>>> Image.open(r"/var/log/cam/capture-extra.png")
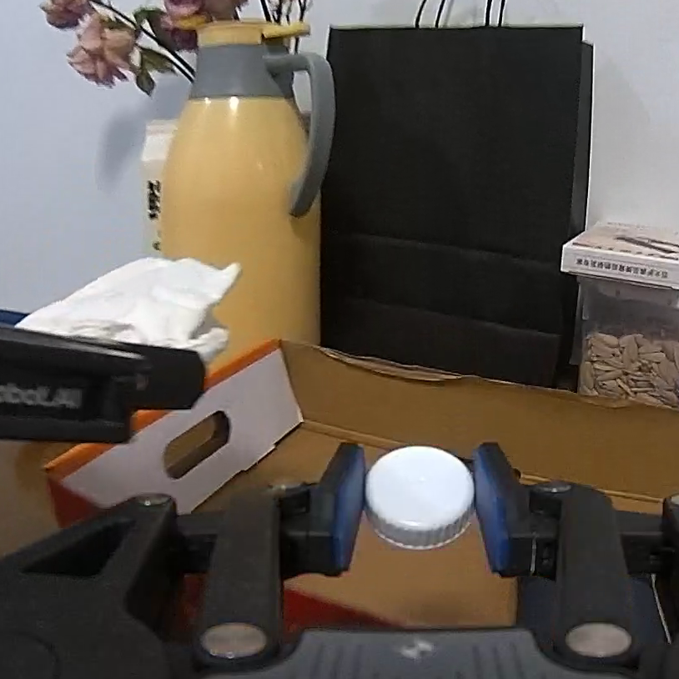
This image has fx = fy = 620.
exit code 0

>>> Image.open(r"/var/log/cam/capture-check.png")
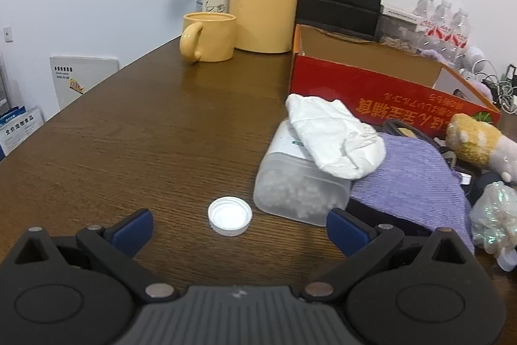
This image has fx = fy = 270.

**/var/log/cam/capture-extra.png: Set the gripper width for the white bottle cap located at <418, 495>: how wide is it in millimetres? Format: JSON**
{"result_mm": 20}

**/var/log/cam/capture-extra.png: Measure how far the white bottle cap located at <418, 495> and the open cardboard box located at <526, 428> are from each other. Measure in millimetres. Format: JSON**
{"result_mm": 297}

